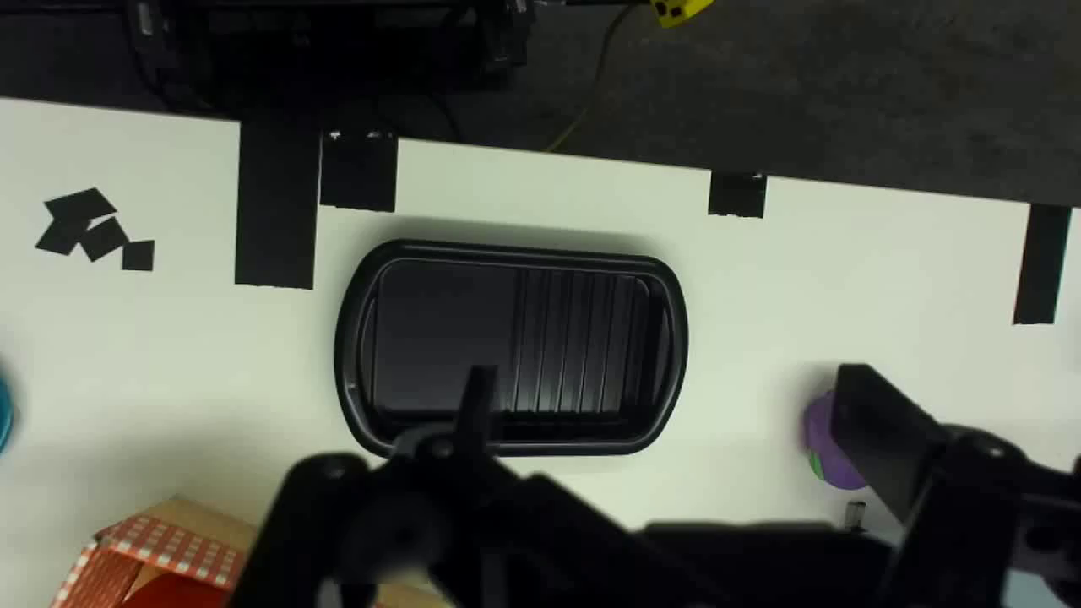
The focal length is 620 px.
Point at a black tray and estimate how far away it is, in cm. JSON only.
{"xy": [568, 317], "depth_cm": 47.3}
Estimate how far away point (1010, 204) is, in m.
0.558
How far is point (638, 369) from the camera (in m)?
0.494
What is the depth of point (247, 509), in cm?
44.3
